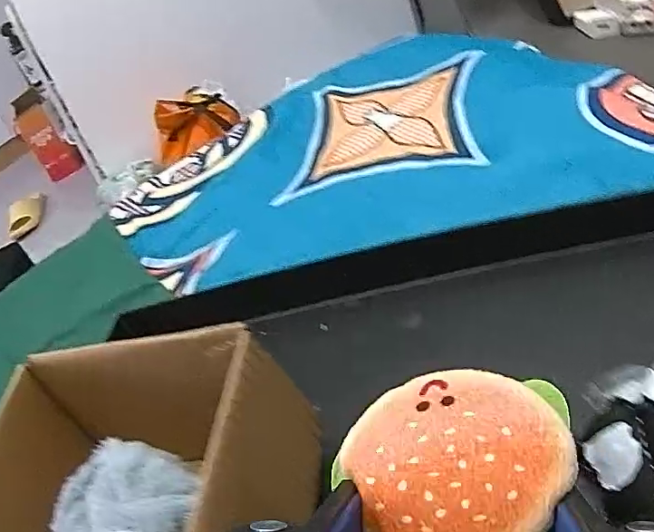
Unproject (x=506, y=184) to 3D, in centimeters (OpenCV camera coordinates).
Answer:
(11.7, -5.5, 43.4)

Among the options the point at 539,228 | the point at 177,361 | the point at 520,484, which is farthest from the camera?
the point at 539,228

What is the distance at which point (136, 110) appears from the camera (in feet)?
4.946

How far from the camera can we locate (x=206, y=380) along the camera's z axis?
296mm

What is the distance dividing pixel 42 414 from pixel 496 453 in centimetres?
28.1

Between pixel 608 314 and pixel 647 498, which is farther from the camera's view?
pixel 608 314

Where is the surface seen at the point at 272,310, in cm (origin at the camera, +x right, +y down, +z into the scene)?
(-3.4, 2.7, 41.4)

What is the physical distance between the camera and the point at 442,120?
1.710 feet

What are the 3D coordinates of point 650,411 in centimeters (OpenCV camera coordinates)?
(12.0, 5.3, 22.8)

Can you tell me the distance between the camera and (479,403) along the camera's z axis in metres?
0.118

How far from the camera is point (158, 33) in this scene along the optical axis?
4.703 feet

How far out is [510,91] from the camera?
1.685 feet

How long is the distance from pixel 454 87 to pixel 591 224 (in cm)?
24.8

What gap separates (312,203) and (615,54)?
32.9 centimetres

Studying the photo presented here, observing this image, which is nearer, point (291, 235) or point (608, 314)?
point (608, 314)

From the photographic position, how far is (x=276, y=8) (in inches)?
58.54

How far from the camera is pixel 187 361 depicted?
0.291m

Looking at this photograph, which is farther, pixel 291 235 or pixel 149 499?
pixel 291 235

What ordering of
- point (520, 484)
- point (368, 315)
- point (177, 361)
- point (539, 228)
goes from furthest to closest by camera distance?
point (368, 315), point (539, 228), point (177, 361), point (520, 484)

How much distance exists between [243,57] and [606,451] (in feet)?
4.677

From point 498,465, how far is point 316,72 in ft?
5.139

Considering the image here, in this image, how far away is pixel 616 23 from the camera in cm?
61.2

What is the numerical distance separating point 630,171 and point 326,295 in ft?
0.671
